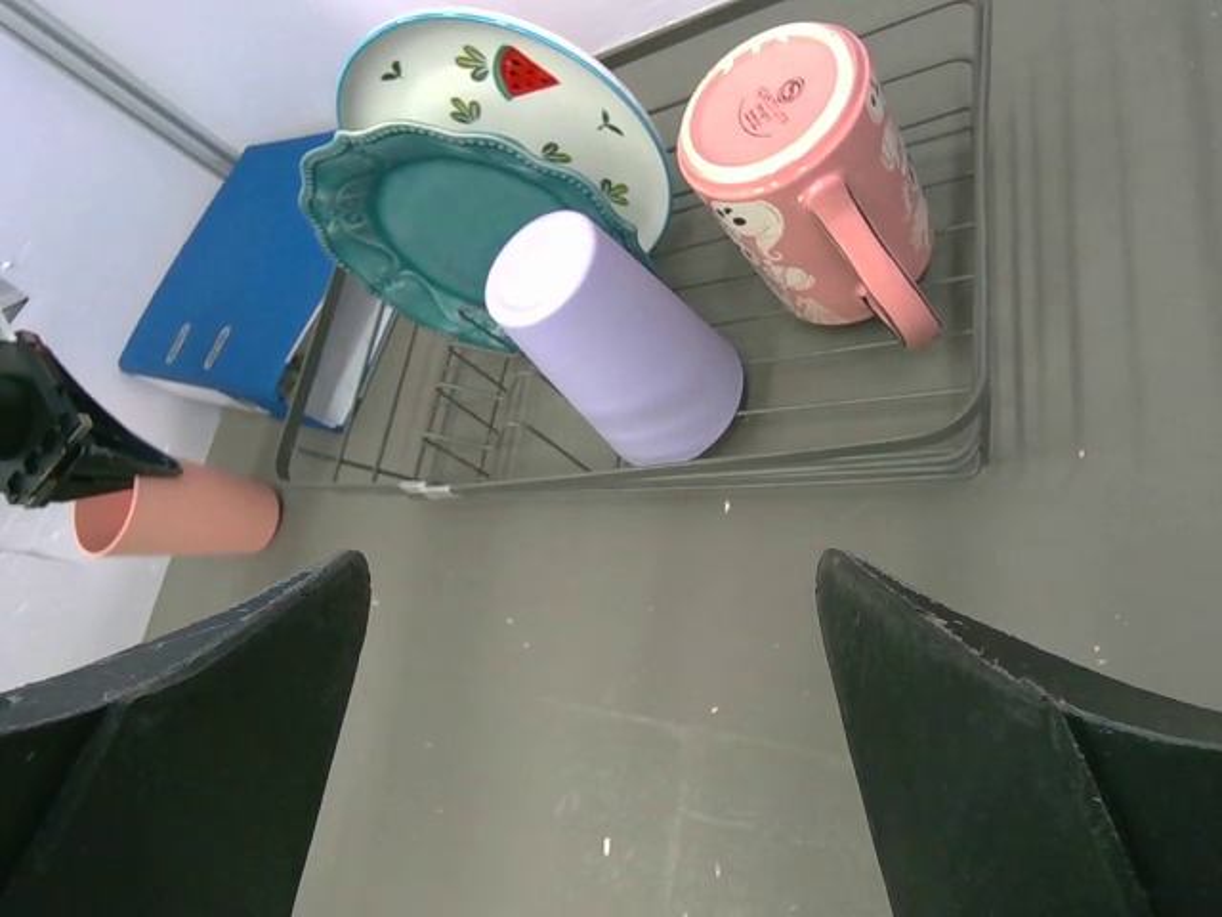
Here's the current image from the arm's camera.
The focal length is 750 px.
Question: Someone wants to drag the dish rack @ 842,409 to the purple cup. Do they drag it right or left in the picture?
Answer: Left.

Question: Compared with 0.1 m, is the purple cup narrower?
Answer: Yes.

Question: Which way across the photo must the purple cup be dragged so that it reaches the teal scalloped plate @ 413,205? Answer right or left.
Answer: Left.

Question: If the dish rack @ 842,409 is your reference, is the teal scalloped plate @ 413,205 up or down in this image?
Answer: Up.

